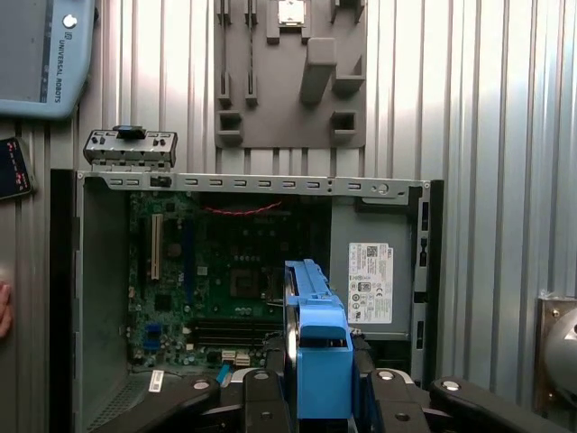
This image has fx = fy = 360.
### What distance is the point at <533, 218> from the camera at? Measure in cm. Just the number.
49.9

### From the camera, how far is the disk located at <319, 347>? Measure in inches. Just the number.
5.4

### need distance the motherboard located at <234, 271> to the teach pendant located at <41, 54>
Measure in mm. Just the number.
376

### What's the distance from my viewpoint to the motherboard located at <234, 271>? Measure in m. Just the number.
0.479

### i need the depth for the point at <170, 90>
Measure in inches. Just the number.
19.3

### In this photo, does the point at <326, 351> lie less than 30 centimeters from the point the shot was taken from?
yes

